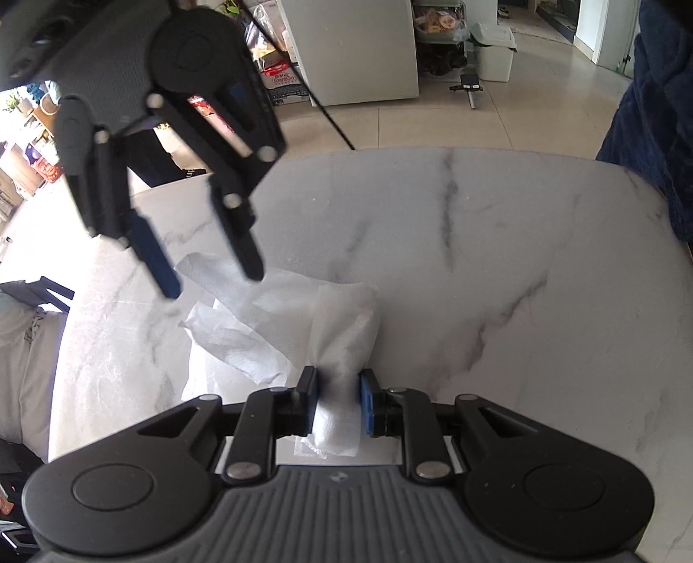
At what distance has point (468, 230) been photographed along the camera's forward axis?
196 mm

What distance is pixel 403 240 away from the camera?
20.3 cm

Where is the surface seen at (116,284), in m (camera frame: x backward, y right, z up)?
(-0.247, -0.205, 0.015)

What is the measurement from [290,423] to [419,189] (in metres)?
0.183

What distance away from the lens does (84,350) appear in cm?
22.4

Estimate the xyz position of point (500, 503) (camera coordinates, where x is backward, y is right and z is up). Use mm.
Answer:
(-47, 31, -38)

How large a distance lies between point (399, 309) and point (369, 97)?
184.5 cm

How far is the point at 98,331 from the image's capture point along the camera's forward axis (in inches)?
9.05

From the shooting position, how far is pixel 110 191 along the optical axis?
0.133 m

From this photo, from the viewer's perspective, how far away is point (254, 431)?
0.077 metres

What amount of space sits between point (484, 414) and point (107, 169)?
0.199m

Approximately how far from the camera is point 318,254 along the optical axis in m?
0.211

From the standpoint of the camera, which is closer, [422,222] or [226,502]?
[226,502]

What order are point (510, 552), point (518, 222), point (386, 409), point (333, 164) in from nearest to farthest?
point (510, 552), point (386, 409), point (518, 222), point (333, 164)

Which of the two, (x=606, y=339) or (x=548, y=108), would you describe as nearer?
(x=606, y=339)

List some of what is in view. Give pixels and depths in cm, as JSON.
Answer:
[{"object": "counter", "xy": [498, 269], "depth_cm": 18.1}]

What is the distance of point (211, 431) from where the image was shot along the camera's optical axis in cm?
8.0

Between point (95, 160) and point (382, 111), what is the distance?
1796 millimetres
